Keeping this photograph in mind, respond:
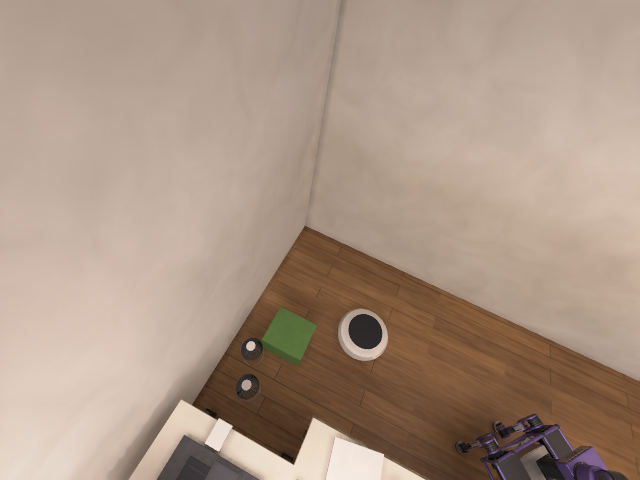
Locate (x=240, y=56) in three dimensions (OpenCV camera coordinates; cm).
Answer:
(-28.0, -64.6, 101.8)

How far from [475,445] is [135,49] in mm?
3100

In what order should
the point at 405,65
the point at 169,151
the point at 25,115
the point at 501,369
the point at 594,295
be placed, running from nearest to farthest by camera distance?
the point at 25,115 < the point at 169,151 < the point at 405,65 < the point at 594,295 < the point at 501,369

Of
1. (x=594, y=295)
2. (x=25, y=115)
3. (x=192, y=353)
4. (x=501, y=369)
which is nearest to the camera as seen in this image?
(x=25, y=115)

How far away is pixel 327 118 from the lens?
2.19 m

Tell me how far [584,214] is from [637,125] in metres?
0.62

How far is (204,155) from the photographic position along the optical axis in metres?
1.07

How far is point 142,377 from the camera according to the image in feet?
4.49

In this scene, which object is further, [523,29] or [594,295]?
[594,295]

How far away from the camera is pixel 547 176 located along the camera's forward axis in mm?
1827

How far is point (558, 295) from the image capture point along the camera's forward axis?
253.3cm

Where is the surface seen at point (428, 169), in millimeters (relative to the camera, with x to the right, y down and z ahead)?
(807, -524, 2150)

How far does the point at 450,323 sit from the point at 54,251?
314.9cm

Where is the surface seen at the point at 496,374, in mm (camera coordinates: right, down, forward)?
(1693, 1290, 2774)

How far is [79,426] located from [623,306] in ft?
11.71

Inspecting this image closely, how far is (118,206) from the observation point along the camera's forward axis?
0.81 metres

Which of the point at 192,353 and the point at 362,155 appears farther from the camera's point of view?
the point at 362,155

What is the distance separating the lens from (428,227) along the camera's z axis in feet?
8.48

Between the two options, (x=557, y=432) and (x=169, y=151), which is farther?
(x=557, y=432)

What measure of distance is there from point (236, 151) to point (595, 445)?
3793 millimetres

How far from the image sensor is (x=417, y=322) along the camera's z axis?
294.7 centimetres

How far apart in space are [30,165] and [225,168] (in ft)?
2.33

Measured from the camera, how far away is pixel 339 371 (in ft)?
8.52
